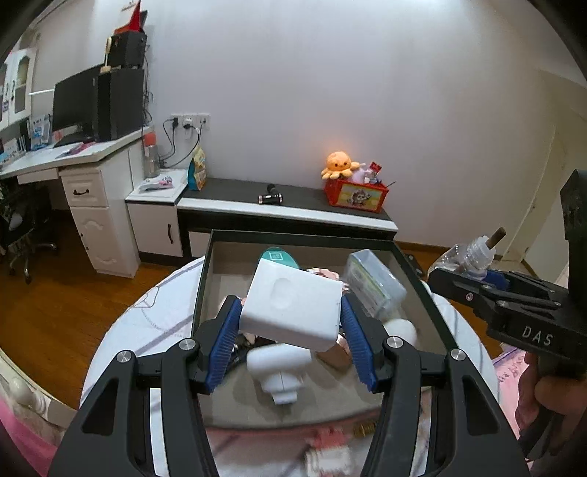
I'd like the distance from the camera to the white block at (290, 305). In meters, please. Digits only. 0.107
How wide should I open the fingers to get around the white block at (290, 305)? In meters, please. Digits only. 0.048
